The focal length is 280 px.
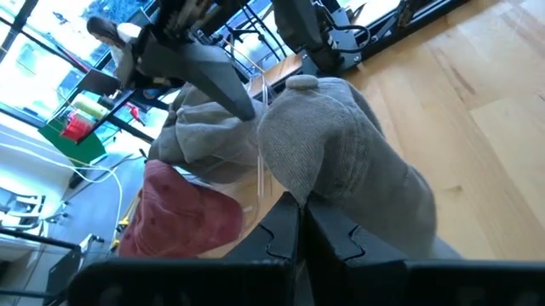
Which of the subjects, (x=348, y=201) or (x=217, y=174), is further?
(x=217, y=174)

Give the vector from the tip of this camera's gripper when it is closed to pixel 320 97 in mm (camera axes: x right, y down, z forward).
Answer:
(9, -44, 7)

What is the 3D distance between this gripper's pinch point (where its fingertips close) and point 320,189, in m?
0.01

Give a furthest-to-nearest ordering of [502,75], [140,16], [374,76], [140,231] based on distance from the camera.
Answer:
[140,16]
[374,76]
[140,231]
[502,75]

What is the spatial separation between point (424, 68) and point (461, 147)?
16.2cm

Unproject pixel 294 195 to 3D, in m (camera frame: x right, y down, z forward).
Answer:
(0.007, 0.014, 0.097)

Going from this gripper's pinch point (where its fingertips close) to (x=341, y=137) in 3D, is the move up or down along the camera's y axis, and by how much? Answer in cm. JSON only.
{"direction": "up", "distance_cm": 2.6}

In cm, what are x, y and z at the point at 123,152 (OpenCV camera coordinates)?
(-223.4, -4.5, 405.2)

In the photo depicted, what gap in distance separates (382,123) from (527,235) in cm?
23.2

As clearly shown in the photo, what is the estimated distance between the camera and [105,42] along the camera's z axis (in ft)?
8.84

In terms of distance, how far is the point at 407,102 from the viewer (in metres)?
0.44

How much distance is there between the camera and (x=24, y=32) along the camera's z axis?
3308mm

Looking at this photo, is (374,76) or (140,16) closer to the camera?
(374,76)

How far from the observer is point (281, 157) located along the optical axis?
4.22 inches

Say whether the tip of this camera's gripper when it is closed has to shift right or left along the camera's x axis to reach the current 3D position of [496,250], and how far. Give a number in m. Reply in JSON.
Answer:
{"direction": "right", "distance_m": 0.220}

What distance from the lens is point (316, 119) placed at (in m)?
0.11

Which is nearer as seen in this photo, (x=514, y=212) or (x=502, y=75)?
(x=514, y=212)

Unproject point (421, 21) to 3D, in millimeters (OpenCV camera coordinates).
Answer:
(262, -239, 486)

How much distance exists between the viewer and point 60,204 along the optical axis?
474.6cm

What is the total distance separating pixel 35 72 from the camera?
367.0 cm

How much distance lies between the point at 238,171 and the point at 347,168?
1.536 ft

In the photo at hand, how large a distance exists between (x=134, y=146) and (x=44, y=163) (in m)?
1.81

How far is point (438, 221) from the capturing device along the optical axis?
0.33 metres

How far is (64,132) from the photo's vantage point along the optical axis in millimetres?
2430

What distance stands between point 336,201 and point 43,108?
5315 millimetres

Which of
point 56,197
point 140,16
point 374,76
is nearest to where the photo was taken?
point 374,76

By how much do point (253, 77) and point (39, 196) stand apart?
17.631 ft
